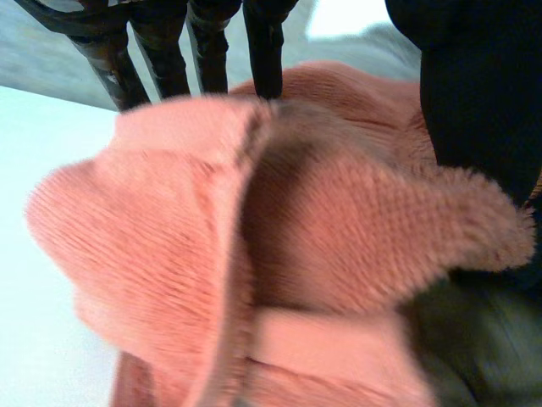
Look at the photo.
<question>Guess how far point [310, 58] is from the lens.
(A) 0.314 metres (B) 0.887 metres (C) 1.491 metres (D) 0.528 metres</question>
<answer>D</answer>
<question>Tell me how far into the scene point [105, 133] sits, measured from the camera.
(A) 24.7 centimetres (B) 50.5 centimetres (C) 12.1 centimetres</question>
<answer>B</answer>
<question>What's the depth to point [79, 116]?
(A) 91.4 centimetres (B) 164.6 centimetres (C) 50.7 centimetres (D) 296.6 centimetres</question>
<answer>C</answer>
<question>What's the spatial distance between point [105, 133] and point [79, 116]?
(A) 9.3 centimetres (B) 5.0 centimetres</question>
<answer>B</answer>
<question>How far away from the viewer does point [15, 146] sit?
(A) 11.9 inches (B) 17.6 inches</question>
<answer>B</answer>
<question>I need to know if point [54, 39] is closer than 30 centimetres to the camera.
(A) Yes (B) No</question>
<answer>B</answer>
